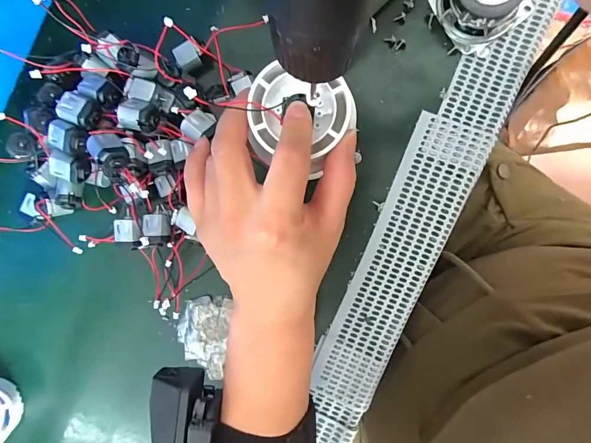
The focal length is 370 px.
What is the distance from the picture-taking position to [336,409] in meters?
0.286

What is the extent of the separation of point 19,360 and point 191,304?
0.544 ft

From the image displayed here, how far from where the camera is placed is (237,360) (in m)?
0.226

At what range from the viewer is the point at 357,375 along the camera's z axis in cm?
28.2

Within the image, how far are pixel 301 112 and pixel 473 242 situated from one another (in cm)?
25.6

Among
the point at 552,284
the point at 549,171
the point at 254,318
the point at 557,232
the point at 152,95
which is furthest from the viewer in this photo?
the point at 549,171

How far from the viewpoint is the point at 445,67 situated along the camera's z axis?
26.1 cm

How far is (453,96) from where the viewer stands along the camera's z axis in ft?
0.856

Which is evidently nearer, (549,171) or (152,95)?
(152,95)

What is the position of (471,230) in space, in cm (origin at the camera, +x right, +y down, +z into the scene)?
(17.4, 0.9, 36.1)

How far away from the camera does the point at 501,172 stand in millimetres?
353

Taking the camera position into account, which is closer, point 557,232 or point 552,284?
point 552,284

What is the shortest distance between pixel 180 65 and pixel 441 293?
286mm

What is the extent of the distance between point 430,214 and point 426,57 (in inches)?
4.47

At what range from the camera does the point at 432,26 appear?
26.2cm

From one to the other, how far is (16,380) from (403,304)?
1.074 ft

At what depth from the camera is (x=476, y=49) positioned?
258mm

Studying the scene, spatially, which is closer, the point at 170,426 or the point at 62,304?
the point at 170,426

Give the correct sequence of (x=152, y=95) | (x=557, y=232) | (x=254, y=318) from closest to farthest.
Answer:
(x=254, y=318) → (x=152, y=95) → (x=557, y=232)

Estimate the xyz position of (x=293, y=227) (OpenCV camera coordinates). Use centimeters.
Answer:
(-0.1, 0.3, 17.6)

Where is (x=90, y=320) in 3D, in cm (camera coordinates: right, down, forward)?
(-17.7, 8.5, 31.6)

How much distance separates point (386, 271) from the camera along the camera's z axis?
0.275 metres

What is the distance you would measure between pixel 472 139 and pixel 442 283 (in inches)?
5.51
